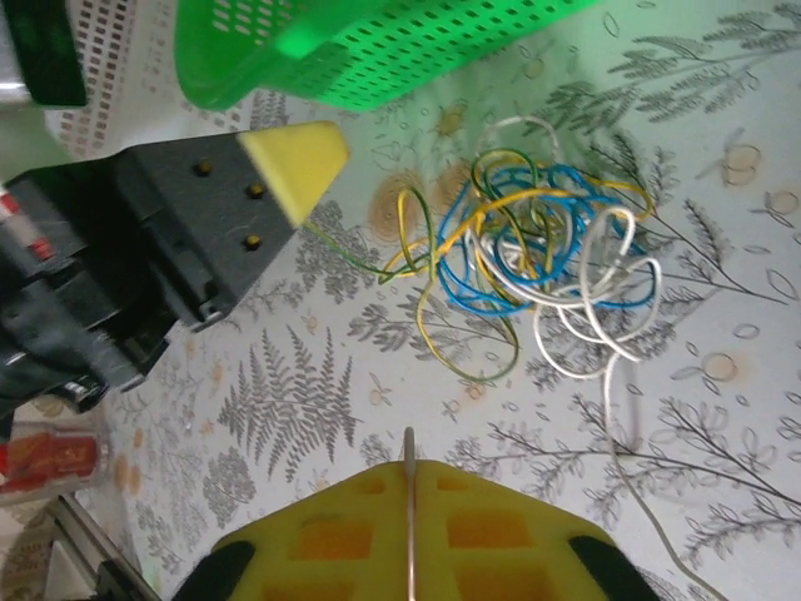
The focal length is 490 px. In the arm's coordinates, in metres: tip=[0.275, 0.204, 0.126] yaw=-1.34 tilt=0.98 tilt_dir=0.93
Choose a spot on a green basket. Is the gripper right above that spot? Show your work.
Green basket: at (377, 50)
Where the gripper would land: (627, 454)
Offset right in the picture ≈ -0.064 m
Offset up in the picture ≈ 0.171 m
Picture right, in the arm's axes = (cos(yaw), sin(yaw)) = (cos(-1.34), sin(-1.34)) = (0.229, -0.973)
Picture up, in the arm's axes = (-sin(yaw), cos(yaw)) = (0.973, 0.229)
Move = offset right × picture right + offset up × picture up = -0.064 × (0.229, -0.973) + 0.171 × (0.973, 0.229) = (0.152, 0.101) m
New position = tip + move = (0.275, 0.204) + (0.152, 0.101) = (0.427, 0.305) m
Distance to move = √(0.152² + 0.101²) = 0.182 m
Lined up (within 0.02 m)? 0.182 ≥ 0.02, so no
